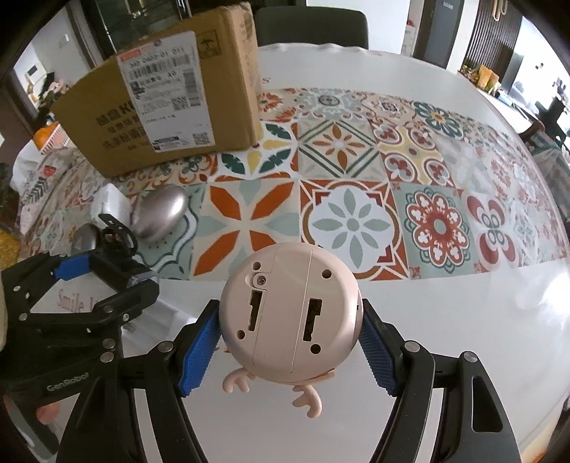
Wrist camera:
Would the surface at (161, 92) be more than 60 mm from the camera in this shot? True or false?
true

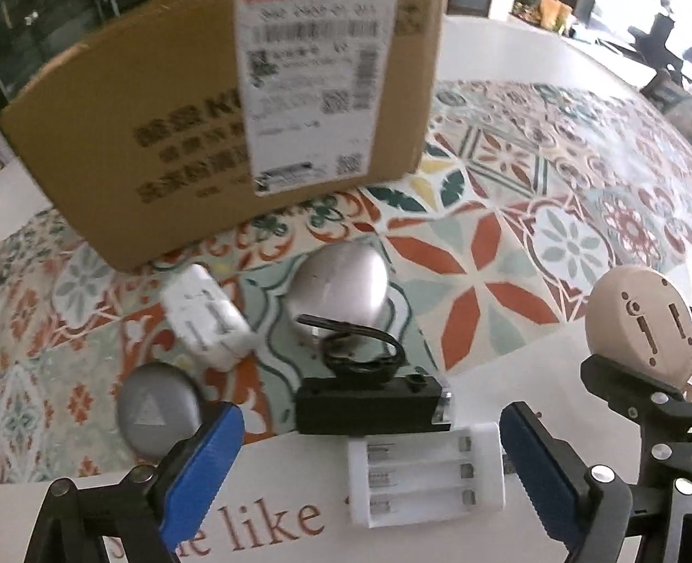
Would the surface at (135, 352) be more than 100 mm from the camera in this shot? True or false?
true

